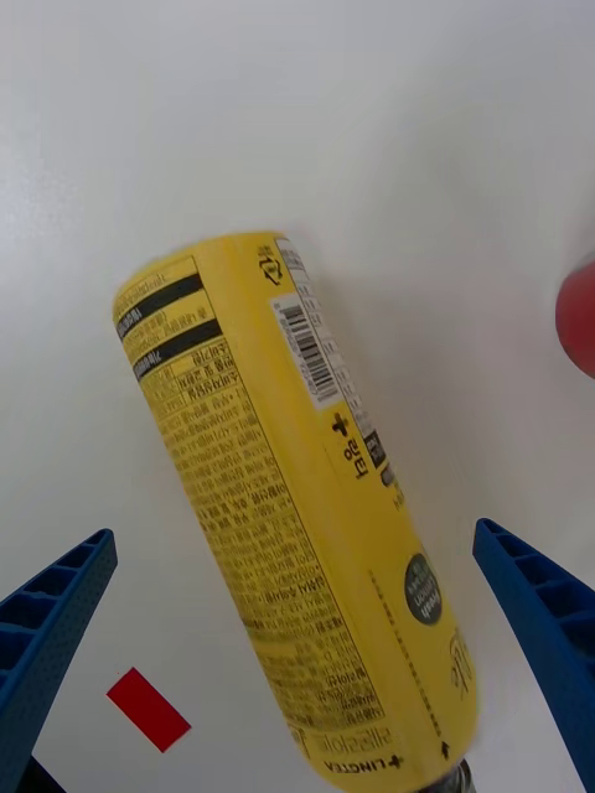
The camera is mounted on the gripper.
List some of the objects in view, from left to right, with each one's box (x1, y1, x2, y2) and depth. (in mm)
1. red rectangular piece: [107, 668, 191, 752], 207 mm
2. yellow bottle: [114, 233, 476, 793], 128 mm

